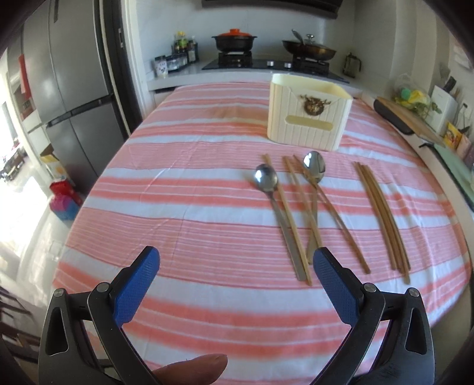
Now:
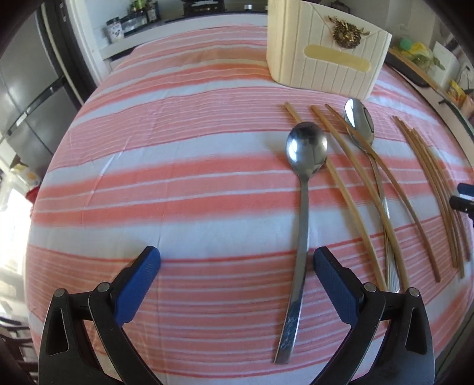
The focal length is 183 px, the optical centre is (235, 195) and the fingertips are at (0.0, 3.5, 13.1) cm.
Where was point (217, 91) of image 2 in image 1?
[230, 142]
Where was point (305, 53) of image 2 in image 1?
[286, 121]
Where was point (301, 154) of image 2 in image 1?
[261, 181]
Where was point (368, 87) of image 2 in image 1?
[333, 141]
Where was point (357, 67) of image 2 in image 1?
[323, 128]
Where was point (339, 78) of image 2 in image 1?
[310, 136]
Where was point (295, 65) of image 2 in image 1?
[279, 129]
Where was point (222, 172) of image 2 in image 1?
[223, 186]
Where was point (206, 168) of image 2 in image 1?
[215, 183]
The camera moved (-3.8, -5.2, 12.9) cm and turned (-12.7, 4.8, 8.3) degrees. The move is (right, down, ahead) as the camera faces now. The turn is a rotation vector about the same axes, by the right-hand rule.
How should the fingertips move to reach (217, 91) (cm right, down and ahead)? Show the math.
Match in image 1: (230, 142)
Lens distortion: too large to triangulate
Depth by eye ≈ 19.5 cm
Right of the camera ≈ -2.2 cm
Down from the camera ≈ -12.7 cm
From the fingertips = (right, down, depth) − fingertips = (-2.2, -12.7, 19.5) − (0.0, 3.5, 13.1) = (-2.2, -16.2, 6.4) cm
Between the fingers? no
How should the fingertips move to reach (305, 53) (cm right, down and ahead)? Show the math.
Match in image 1: (286, 121)
Lens distortion: too large to triangulate
Depth by eye ≈ 15.5 cm
Right of the camera ≈ 8.2 cm
Down from the camera ≈ -16.8 cm
From the fingertips = (right, down, depth) − fingertips = (8.2, -16.8, 15.5) − (0.0, 3.5, 13.1) = (8.2, -20.3, 2.4) cm
Between the fingers? no
